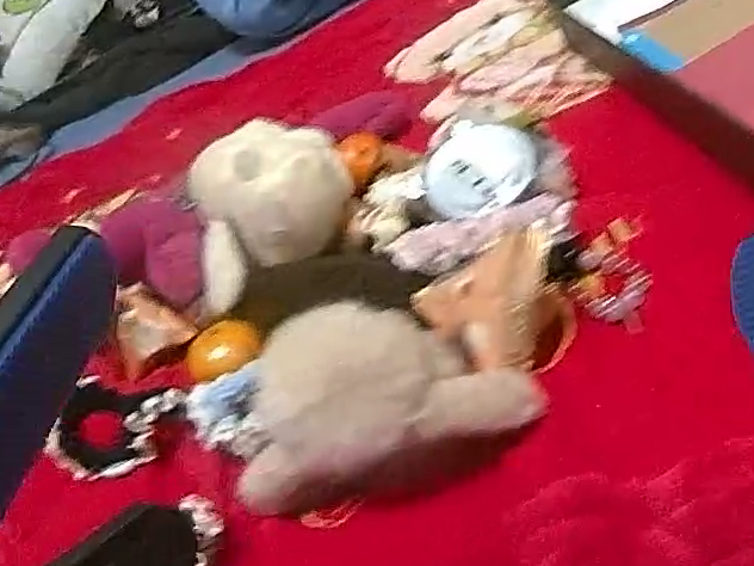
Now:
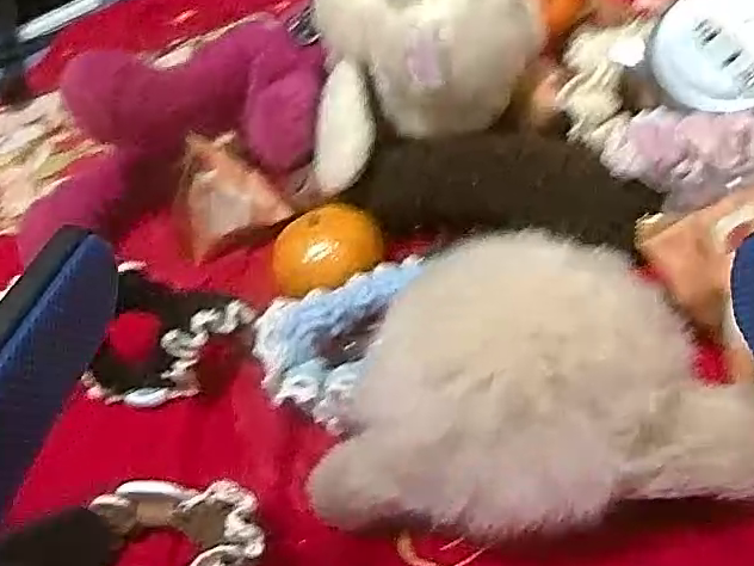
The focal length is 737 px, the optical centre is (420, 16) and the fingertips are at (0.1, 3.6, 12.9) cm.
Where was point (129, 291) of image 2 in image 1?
[90, 398]
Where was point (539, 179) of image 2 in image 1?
[357, 281]
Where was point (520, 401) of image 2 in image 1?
[344, 391]
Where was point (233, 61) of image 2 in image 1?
[130, 230]
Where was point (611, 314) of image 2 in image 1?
[382, 338]
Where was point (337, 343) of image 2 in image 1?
[243, 403]
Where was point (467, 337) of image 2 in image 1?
[307, 361]
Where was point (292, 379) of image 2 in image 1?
[218, 428]
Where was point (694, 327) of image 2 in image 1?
[452, 342]
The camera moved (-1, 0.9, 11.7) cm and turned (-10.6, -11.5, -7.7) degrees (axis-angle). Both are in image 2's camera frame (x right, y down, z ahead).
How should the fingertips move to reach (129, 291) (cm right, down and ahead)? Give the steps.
In image 1: (90, 398)
Lens distortion: too large to triangulate
Depth by eye ≈ 22.2 cm
Right of the camera ≈ -9.8 cm
Down from the camera ≈ 9.3 cm
From the fingertips = (right, down, depth) - fingertips = (-9.8, 9.3, 22.2) - (0.1, 3.6, 12.9) = (-9.9, 5.7, 9.3) cm
Would closing now pinch that exact spot? no
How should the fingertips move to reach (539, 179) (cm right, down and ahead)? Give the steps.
In image 1: (357, 281)
Lens distortion: too large to triangulate
Depth by eye ≈ 21.7 cm
Right of the camera = (x - centre x) × depth / focal length = (539 - 420) × 21.7 / 737 = 3.5 cm
Down from the camera = (y - centre y) × depth / focal length = (179 - 16) × 21.7 / 737 = 4.8 cm
From the fingertips = (right, down, depth) - fingertips = (3.5, 4.8, 21.7) - (0.1, 3.6, 12.9) = (3.4, 1.2, 8.8) cm
Would closing now pinch that exact spot? no
